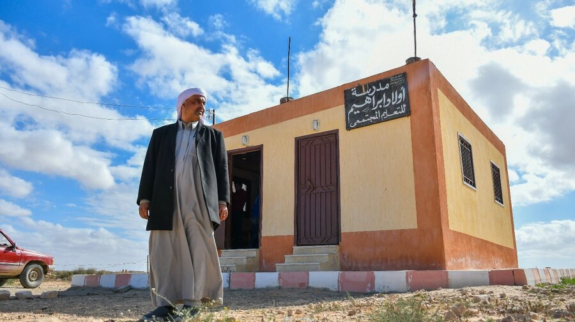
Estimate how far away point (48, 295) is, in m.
5.96
